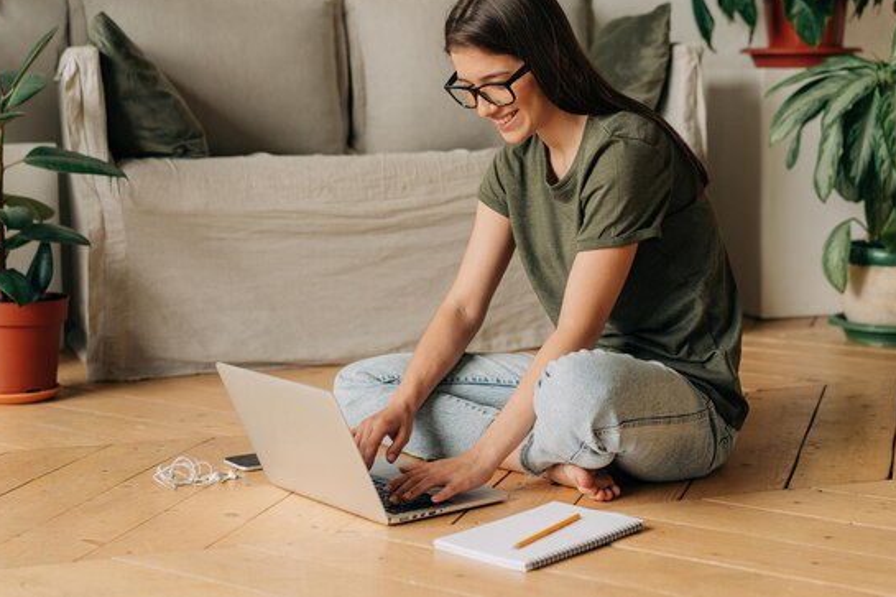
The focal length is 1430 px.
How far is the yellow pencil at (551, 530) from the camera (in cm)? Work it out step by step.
Edges: (514, 548), (581, 514)
Actual size across the line of sight ≈ 10.1 cm
Size in the image = √((581 − 514)² + (548 − 514)²) = 75 px
Depth = focal length × actual size / size in the image = 1430 × 10.1 / 75 = 192.6 cm
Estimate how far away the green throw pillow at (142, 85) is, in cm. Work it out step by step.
Edges: (104, 12), (131, 159)
Actual size across the line of sight ≈ 34.2 cm
Size in the image = √((131 − 104)² + (159 − 12)²) = 149 px
Depth = focal length × actual size / size in the image = 1430 × 34.2 / 149 = 328.2 cm
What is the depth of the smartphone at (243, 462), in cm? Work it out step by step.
Edges: (225, 463), (260, 460)
Actual size across the line of sight ≈ 5.8 cm
Size in the image = √((260 − 225)² + (463 − 460)²) = 35 px
Depth = focal length × actual size / size in the image = 1430 × 5.8 / 35 = 237.0 cm
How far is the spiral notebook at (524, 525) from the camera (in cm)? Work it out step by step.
Edges: (434, 546), (644, 525)
Actual size across the line of sight ≈ 28.6 cm
Size in the image = √((644 − 434)² + (546 − 525)²) = 211 px
Depth = focal length × actual size / size in the image = 1430 × 28.6 / 211 = 193.8 cm
